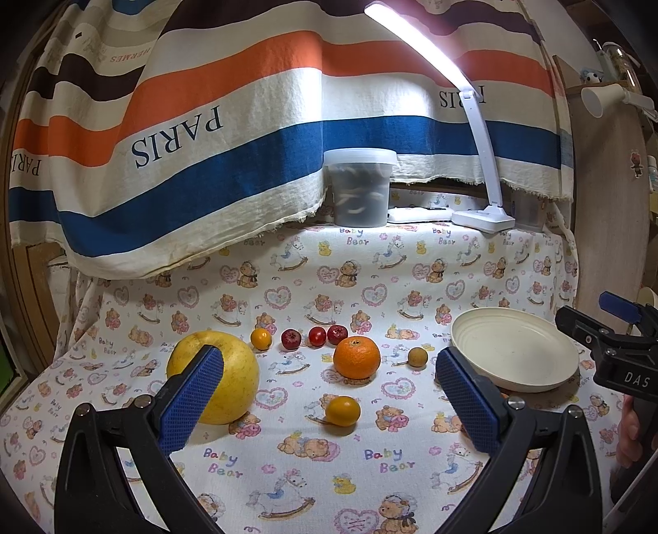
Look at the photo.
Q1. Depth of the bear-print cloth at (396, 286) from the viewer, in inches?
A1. Around 13.7 inches.

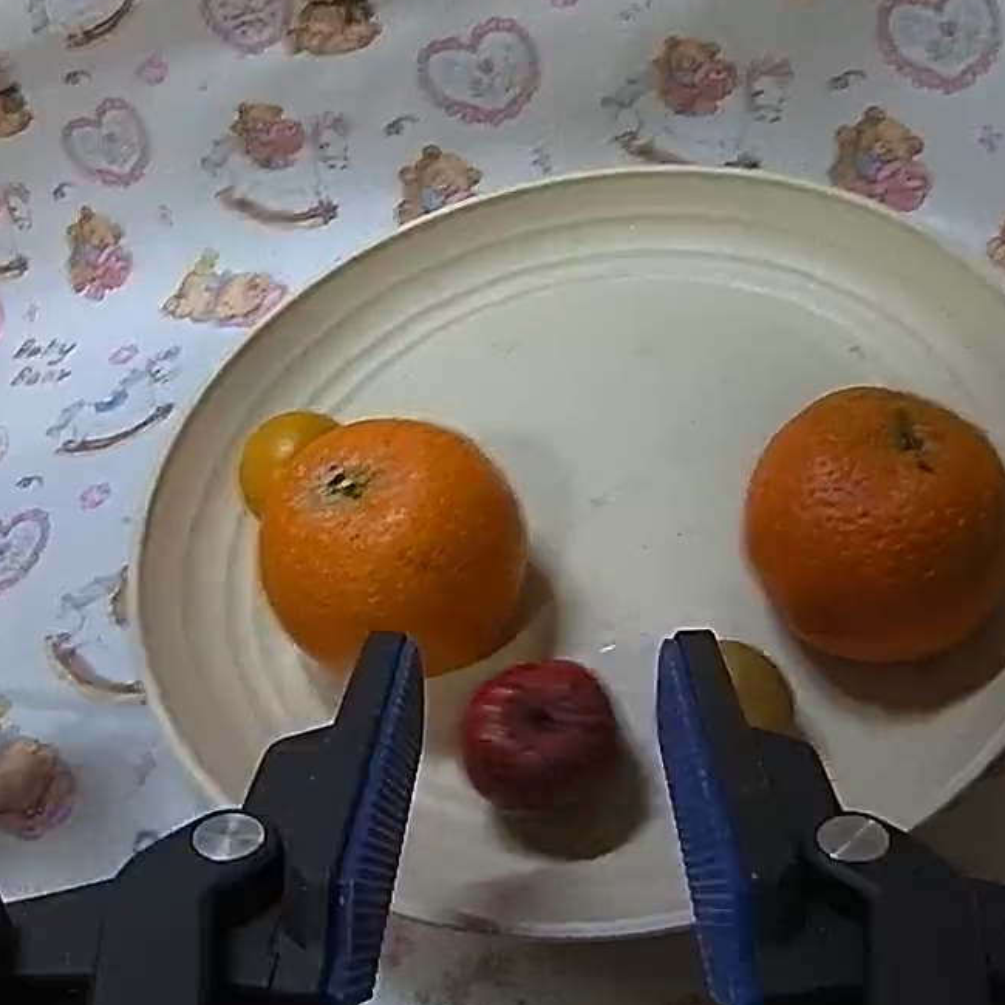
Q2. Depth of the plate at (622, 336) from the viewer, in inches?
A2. Around 9.3 inches.

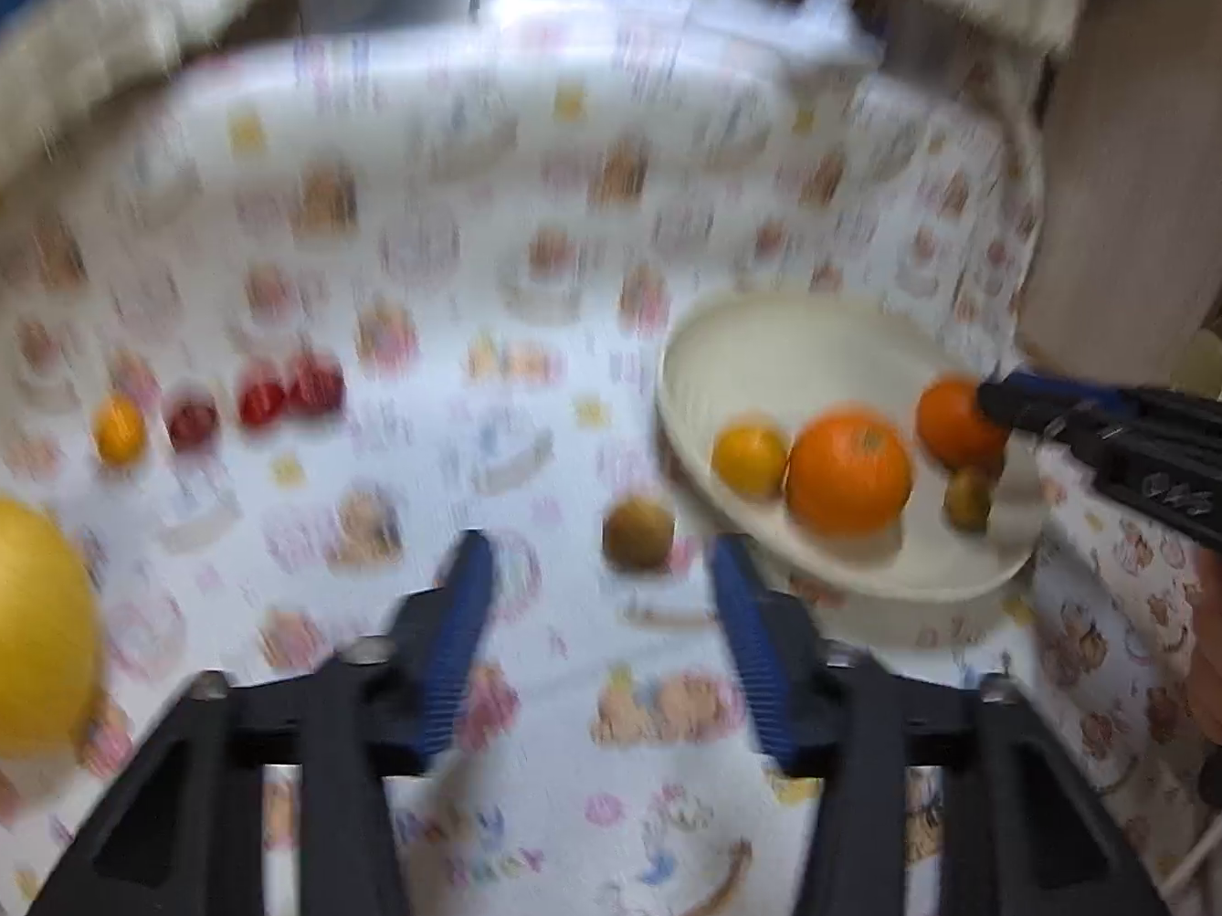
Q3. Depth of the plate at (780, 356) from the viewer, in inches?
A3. Around 11.2 inches.

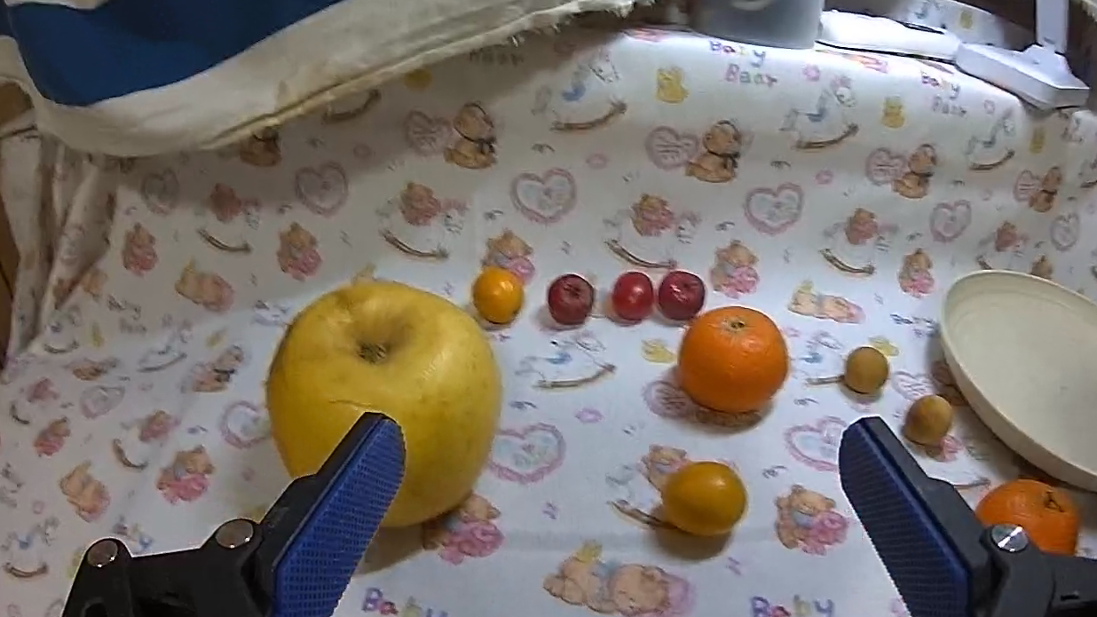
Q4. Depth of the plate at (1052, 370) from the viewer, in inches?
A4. Around 10.1 inches.

